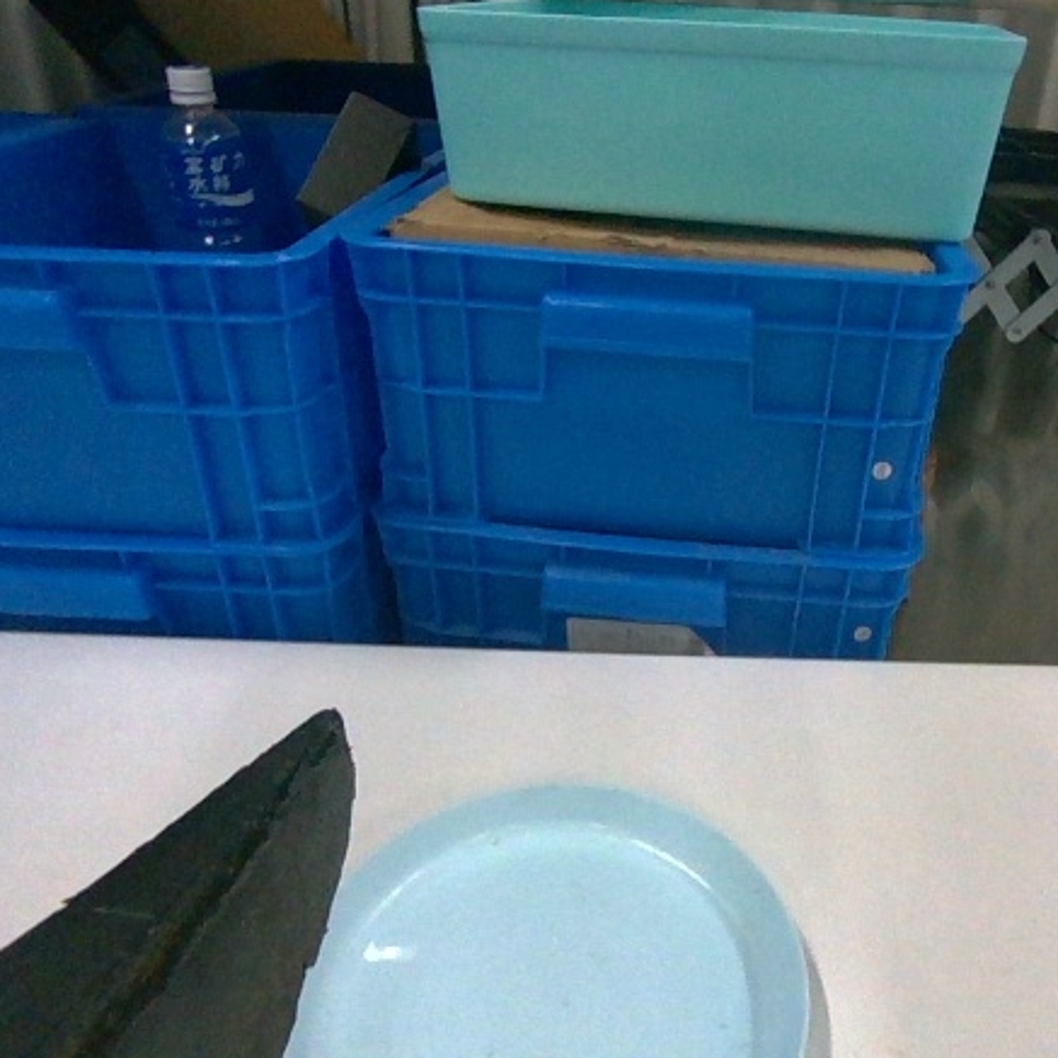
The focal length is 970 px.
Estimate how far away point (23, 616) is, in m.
0.542
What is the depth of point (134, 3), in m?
1.167
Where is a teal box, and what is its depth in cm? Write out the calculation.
Location: (720, 105)
Edge pixels: (436, 100), (999, 135)
Apparent size = √((999 - 436)² + (135 - 100)²) = 564 px
Real size ≈ 29.7 cm
Depth = focal length × real size / apparent size = 970 × 29.7 / 564 = 51.1 cm
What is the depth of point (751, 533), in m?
0.541
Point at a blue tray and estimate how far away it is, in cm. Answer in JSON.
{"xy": [553, 947], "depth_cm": 37.0}
